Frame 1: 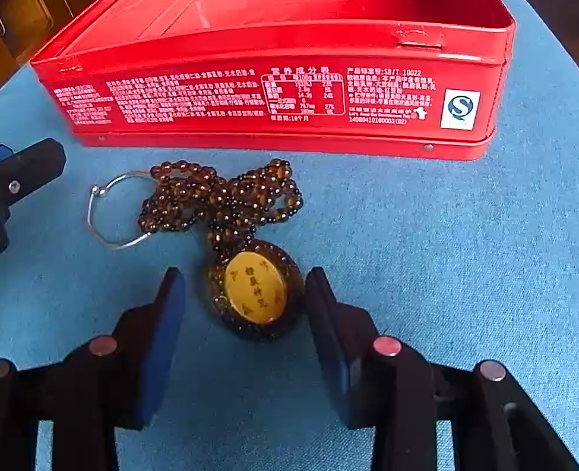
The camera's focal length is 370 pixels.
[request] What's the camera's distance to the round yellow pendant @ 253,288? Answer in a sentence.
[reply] The range from the camera to the round yellow pendant @ 253,288 is 0.122 m.
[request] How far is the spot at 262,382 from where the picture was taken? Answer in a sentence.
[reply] The depth of the spot at 262,382 is 0.118 m.
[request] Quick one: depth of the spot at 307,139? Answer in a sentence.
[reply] Along the camera's viewing axis, the spot at 307,139 is 0.166 m out.
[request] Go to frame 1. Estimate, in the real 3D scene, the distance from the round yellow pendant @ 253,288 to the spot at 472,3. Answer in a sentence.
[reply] From the round yellow pendant @ 253,288 to the spot at 472,3 it is 0.175 m.
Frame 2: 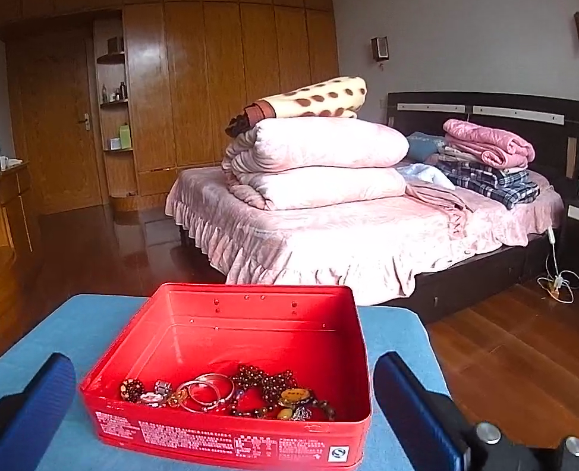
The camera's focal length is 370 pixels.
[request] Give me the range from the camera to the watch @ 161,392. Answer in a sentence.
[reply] The depth of the watch @ 161,392 is 0.341 m.
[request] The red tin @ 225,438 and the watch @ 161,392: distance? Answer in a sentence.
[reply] distance from the red tin @ 225,438 to the watch @ 161,392 is roughly 0.125 m
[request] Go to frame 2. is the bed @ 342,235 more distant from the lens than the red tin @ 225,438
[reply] Yes
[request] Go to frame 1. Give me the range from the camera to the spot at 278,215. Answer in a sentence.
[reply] Looking through the camera, the spot at 278,215 is about 0.150 m away.
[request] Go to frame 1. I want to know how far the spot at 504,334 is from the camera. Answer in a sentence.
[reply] Seen from the camera, the spot at 504,334 lies at a depth of 0.113 m.
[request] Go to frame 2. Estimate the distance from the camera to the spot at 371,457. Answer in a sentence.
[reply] The z-distance from the camera to the spot at 371,457 is 0.277 m.
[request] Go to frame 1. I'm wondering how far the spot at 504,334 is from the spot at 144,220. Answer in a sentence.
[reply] From the spot at 144,220 to the spot at 504,334 it is 0.157 m.
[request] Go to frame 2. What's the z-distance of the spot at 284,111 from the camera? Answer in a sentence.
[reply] The spot at 284,111 sits 1.218 m from the camera.
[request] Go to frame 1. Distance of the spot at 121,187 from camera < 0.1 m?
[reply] No
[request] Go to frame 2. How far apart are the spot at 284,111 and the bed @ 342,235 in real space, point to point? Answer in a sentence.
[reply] The actual distance between the spot at 284,111 and the bed @ 342,235 is close to 0.472 m.
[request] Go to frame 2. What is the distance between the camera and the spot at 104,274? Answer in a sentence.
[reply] The depth of the spot at 104,274 is 1.988 m.
